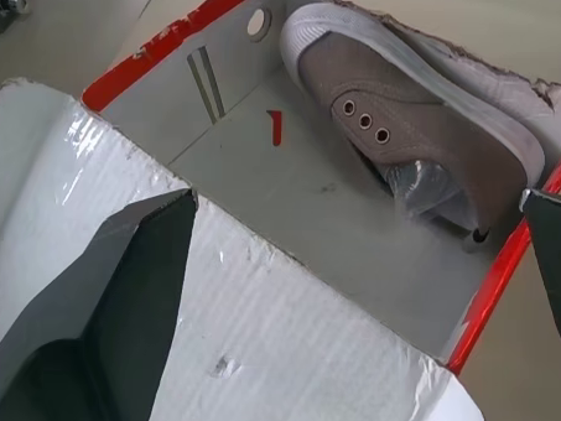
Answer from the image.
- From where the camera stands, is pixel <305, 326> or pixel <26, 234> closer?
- pixel <305, 326>
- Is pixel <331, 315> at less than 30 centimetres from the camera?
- yes
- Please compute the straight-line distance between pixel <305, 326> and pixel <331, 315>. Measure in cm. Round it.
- 1 centimetre
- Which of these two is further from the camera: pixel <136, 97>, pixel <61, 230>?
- pixel <136, 97>
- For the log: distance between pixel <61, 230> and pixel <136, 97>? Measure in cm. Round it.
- 8 centimetres
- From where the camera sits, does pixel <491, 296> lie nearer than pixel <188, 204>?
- no
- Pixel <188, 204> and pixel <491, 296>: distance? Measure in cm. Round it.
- 11 centimetres
